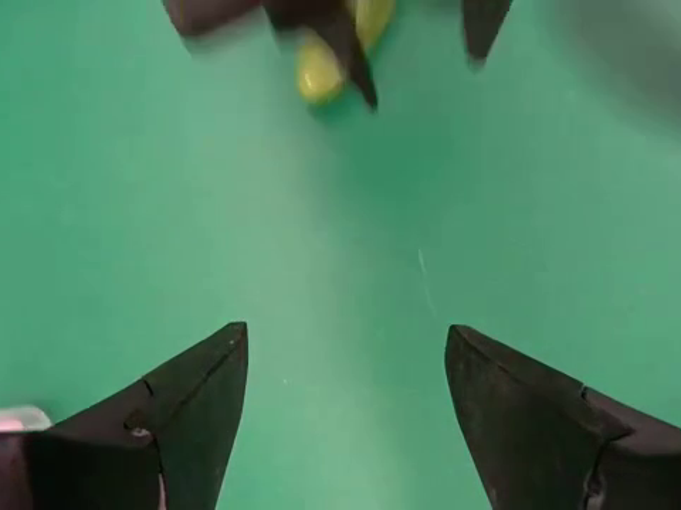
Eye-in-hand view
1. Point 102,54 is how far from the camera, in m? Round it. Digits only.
0.36
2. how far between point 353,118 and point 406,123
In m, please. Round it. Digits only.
0.04
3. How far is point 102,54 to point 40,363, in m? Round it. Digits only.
0.25
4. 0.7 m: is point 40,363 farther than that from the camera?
no
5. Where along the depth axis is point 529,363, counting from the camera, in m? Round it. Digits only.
0.08
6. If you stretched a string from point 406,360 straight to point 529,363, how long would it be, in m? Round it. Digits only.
0.24
